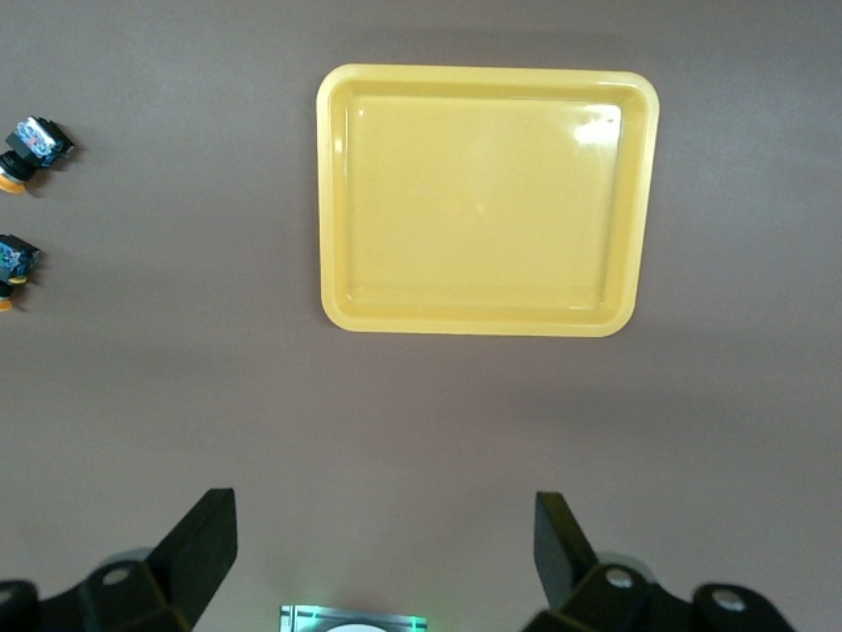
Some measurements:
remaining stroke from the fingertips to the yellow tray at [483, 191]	39.2 centimetres.
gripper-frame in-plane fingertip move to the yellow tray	Right: 7.7 centimetres / up: 14.9 centimetres.
